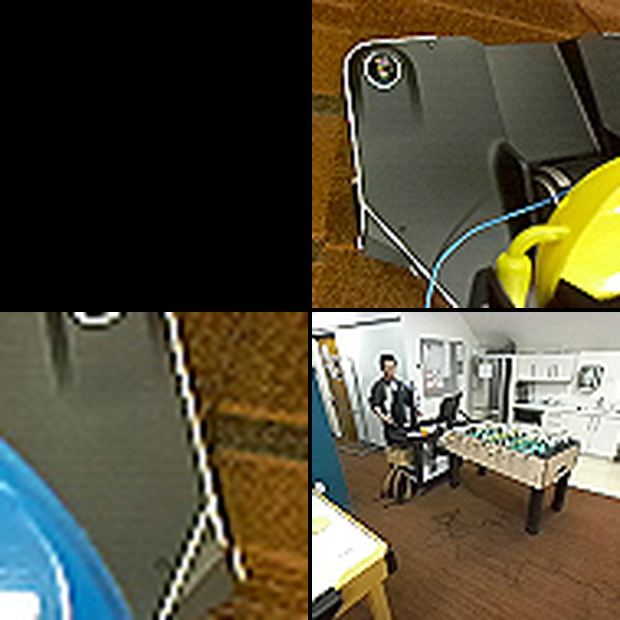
* **the spot at x=42, y=571 camera depth:** 146 mm
* **the spot at x=94, y=617 camera depth:** 108 mm
* **greater camera distance (the spot at x=225, y=480, the spot at x=208, y=548):** The spot at x=225, y=480
